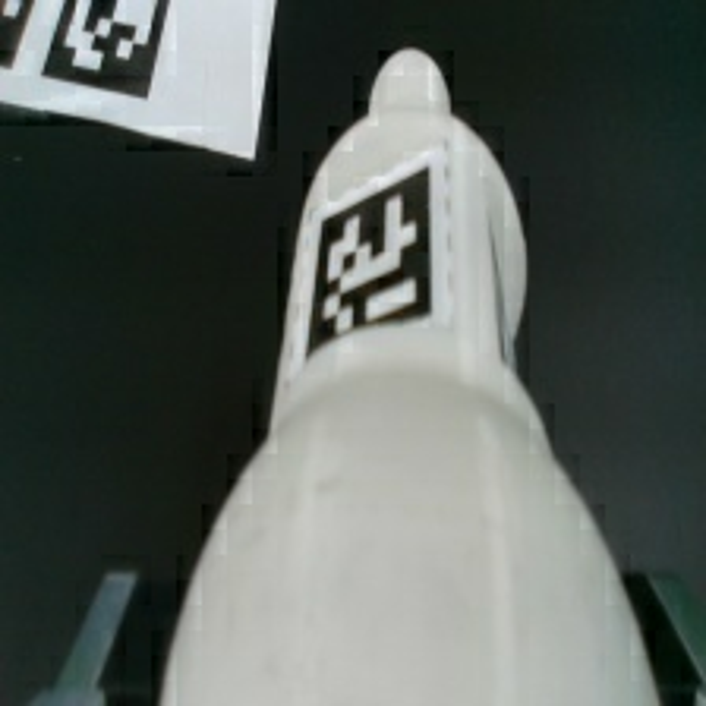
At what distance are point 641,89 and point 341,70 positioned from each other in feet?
0.50

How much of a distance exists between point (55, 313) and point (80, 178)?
3.8 cm

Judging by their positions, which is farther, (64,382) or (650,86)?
(650,86)

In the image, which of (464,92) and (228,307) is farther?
(464,92)

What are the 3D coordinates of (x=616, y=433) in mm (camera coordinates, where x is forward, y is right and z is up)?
(200, 103, -19)

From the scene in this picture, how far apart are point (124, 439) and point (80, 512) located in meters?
0.02

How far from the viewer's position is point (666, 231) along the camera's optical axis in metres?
0.23

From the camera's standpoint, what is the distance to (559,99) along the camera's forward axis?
248mm

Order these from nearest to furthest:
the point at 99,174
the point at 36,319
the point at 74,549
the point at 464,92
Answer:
the point at 74,549 → the point at 36,319 → the point at 99,174 → the point at 464,92

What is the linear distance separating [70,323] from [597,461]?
8.12 inches

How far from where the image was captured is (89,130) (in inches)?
8.61

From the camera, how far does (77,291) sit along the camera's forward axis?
19.7cm

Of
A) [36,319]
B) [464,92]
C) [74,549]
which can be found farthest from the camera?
[464,92]

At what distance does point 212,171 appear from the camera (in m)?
0.22

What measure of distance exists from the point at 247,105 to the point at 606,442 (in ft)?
0.57

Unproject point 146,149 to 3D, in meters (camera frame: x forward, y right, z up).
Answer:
(0.218, -0.092, 0.049)

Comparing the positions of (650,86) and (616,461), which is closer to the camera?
(616,461)

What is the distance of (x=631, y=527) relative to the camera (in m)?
0.19

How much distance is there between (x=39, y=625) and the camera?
16.3 cm

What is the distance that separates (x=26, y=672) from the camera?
6.23 inches

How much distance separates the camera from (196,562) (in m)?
0.17

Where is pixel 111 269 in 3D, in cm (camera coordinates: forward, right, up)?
(20.1, -9.9, 1.8)
